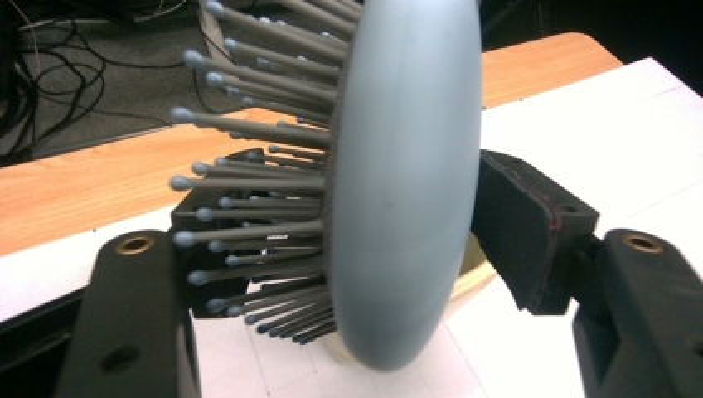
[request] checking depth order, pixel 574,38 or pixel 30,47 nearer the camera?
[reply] pixel 574,38
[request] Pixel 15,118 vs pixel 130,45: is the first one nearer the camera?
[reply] yep
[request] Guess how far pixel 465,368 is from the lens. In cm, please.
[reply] 23.0
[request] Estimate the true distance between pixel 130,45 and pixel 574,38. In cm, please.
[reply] 149.8
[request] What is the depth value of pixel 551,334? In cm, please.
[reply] 24.7
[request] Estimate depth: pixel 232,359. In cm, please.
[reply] 22.1
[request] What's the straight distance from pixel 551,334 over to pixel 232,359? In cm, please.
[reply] 21.2
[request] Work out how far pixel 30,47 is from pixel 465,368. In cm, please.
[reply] 176.4
